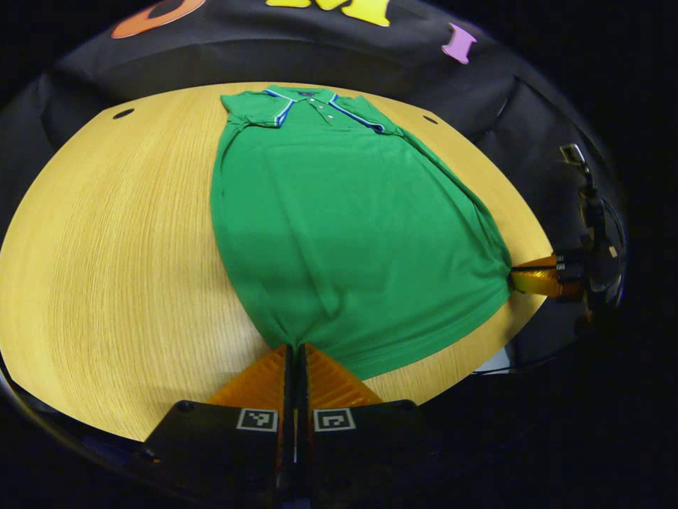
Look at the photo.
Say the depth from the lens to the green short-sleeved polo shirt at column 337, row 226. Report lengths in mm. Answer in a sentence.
The image puts the green short-sleeved polo shirt at column 337, row 226 at a depth of 201 mm.
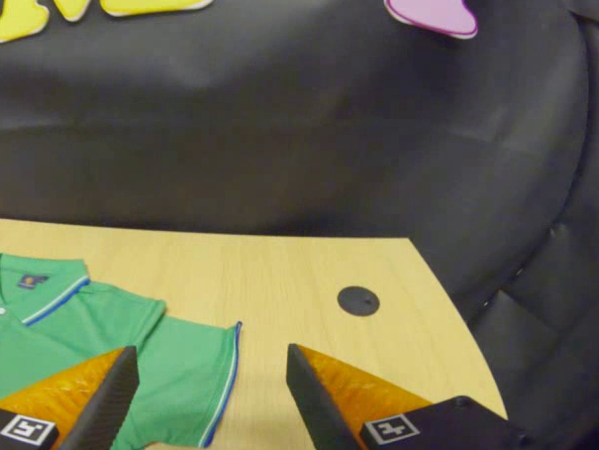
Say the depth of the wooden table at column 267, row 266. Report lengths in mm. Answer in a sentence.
The image puts the wooden table at column 267, row 266 at a depth of 425 mm.
